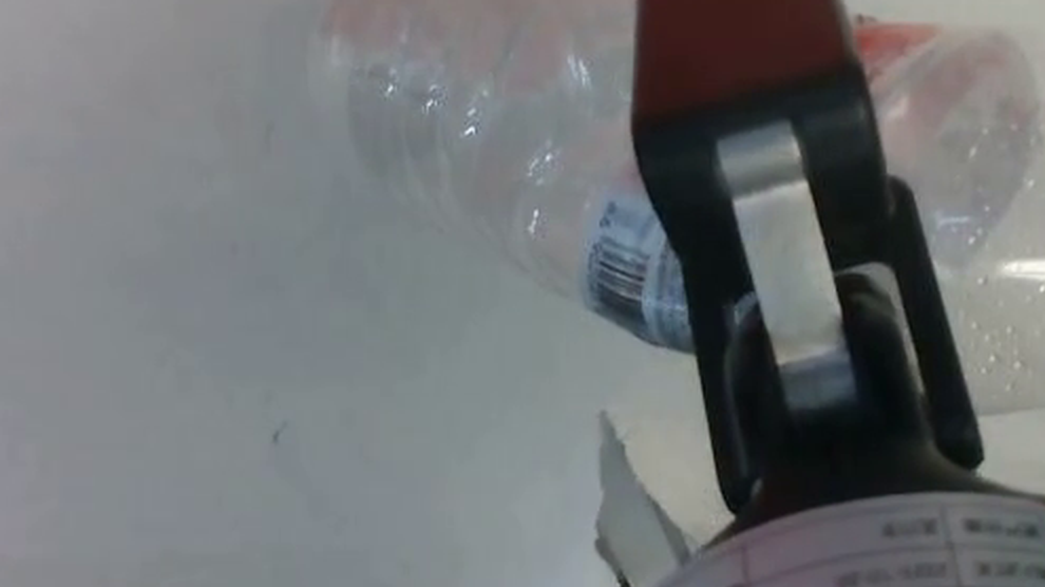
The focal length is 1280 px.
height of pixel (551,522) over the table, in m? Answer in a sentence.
Relative to the table, the height of pixel (551,522) is 0.000 m.

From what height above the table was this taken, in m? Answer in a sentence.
The lens's height over the table is 0.413 m.

